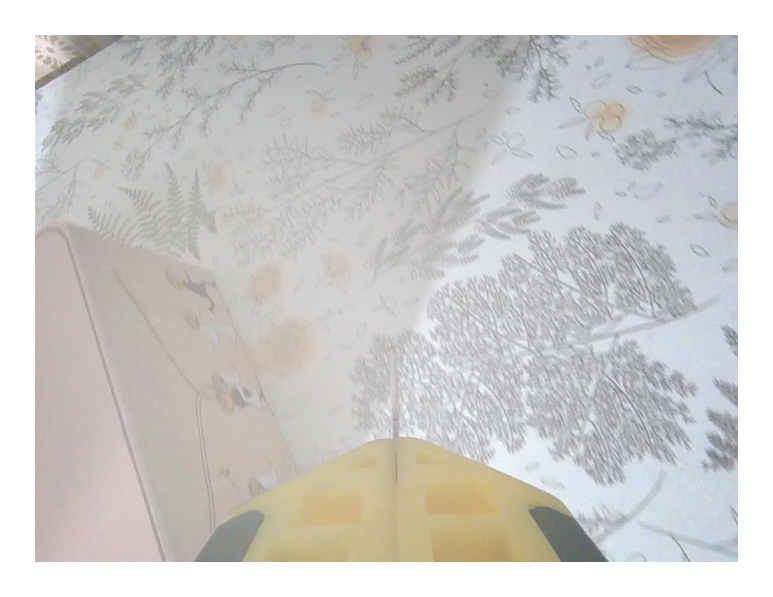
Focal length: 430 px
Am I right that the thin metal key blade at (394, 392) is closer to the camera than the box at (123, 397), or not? No.
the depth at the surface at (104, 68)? 32.1 cm.
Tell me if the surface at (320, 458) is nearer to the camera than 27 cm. Yes.
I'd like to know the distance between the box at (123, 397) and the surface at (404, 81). 20.1 cm.
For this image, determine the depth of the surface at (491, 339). 19.5 cm.
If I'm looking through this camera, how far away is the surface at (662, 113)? 18.5 cm.
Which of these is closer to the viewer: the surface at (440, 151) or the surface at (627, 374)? The surface at (627, 374).
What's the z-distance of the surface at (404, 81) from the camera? 23.1 cm.
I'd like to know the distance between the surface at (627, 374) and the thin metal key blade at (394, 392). 10.1 cm.
